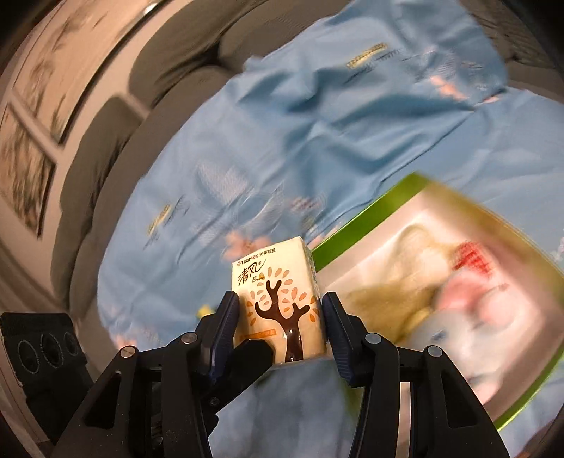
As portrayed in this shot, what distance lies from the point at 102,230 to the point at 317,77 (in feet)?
2.49

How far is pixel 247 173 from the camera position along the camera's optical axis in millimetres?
348

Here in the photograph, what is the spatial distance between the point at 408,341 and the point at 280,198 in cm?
28.3

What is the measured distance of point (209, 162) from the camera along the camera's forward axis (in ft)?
1.16

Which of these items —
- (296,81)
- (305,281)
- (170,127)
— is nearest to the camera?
(305,281)

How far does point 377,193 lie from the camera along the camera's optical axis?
378 millimetres

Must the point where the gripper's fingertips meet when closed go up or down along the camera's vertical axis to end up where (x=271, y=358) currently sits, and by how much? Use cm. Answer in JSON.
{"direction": "down", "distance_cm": 2.0}

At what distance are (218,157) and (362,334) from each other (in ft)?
1.16

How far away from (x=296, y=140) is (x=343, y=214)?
16.3cm

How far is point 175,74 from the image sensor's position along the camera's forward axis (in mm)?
434

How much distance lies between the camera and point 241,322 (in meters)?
0.11

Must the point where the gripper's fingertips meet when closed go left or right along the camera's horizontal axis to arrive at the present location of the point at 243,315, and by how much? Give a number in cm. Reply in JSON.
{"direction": "left", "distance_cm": 2.1}

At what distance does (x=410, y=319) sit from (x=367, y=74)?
0.37 m

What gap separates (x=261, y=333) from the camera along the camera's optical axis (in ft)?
0.34

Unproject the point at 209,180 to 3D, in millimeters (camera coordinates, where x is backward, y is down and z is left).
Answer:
(-364, -106, 125)

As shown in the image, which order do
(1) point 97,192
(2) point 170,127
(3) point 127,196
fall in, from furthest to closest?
(1) point 97,192 > (3) point 127,196 > (2) point 170,127

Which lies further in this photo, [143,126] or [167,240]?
[143,126]

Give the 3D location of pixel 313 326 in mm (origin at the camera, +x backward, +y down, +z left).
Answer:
(-96, 40, -16)

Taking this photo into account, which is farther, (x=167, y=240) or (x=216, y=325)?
(x=167, y=240)

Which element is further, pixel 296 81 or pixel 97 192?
pixel 97 192

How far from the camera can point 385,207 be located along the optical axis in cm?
25.6

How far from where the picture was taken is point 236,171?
0.35 metres

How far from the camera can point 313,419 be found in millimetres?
189

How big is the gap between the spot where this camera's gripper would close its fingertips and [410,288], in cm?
12.4

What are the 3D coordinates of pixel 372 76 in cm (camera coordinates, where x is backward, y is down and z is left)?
(-26.8, -27.9, -15.8)

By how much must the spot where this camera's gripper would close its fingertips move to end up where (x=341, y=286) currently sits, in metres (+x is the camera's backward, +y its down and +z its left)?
(-0.159, 0.028, -0.084)

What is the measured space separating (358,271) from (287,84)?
0.35 m
